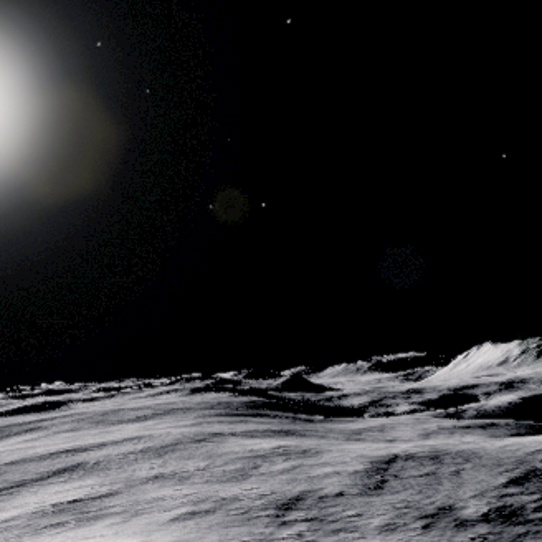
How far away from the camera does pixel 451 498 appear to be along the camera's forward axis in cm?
4171

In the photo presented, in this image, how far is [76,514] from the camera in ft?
159

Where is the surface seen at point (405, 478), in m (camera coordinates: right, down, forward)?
(12.43, 18.78, 48.64)

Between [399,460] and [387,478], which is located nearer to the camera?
[387,478]

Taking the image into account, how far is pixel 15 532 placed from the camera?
4530 cm

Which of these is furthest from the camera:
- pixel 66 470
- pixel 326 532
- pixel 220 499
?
pixel 66 470

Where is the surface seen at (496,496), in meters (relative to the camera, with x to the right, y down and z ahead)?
(17.66, 17.49, 41.25)

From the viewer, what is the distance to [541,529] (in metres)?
33.7

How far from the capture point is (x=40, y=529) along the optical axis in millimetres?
44742

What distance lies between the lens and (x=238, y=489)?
163 ft

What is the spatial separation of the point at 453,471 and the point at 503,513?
12304 mm

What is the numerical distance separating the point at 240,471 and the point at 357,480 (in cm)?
1424

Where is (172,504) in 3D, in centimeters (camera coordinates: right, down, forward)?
(-802, 1969, 4685)

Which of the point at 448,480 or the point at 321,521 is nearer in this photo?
the point at 321,521

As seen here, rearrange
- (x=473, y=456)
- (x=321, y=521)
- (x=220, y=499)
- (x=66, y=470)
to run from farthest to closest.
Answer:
1. (x=66, y=470)
2. (x=473, y=456)
3. (x=220, y=499)
4. (x=321, y=521)

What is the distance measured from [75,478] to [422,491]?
43.2m

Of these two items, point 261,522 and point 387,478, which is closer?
point 261,522

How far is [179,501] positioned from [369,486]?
16.5 metres

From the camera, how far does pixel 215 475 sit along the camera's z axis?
5793 centimetres

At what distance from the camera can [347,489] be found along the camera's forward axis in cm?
4631

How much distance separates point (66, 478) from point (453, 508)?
48249 mm

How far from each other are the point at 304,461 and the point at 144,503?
721 inches

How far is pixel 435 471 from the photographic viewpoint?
164 feet
